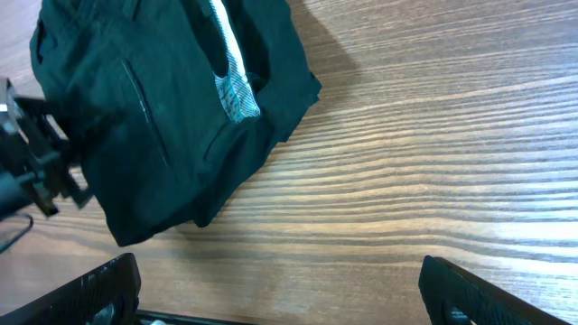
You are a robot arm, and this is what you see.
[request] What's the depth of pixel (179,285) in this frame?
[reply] approximately 38.2 centimeters
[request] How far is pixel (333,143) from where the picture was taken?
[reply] approximately 27.0 centimeters
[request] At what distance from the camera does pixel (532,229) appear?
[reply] approximately 22.7 centimeters
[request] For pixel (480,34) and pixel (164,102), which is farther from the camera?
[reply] pixel (164,102)
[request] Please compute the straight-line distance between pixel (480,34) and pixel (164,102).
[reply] approximately 26.5 centimeters
